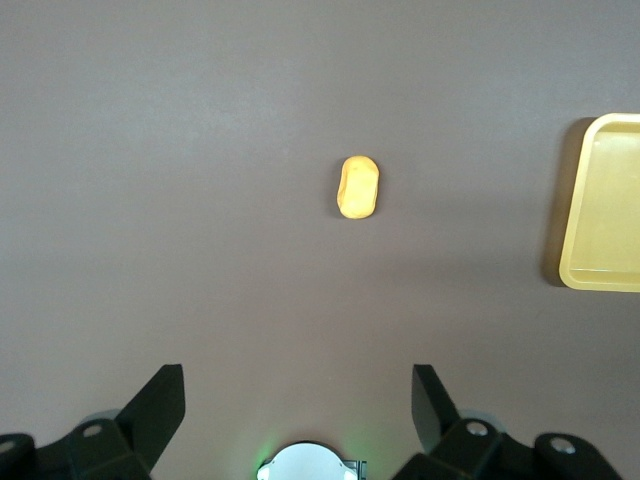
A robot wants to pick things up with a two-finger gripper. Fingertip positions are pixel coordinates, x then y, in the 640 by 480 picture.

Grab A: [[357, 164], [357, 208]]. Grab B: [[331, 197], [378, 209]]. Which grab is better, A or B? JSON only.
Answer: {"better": "B", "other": "too_narrow"}

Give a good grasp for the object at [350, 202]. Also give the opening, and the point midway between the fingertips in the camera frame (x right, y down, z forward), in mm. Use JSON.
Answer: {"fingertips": [[333, 185], [382, 189]], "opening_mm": 74, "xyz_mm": [52, -86, 586]}

